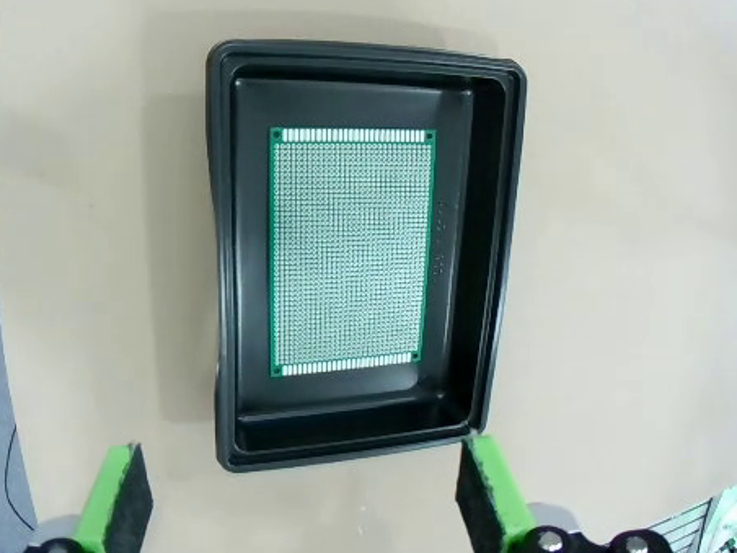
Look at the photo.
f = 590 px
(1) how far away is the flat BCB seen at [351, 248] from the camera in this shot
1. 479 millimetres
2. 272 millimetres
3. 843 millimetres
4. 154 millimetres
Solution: 2.
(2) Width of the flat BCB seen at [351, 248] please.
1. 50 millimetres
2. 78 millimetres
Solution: 2.
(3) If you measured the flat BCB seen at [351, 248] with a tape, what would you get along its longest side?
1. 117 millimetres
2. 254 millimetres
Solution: 1.
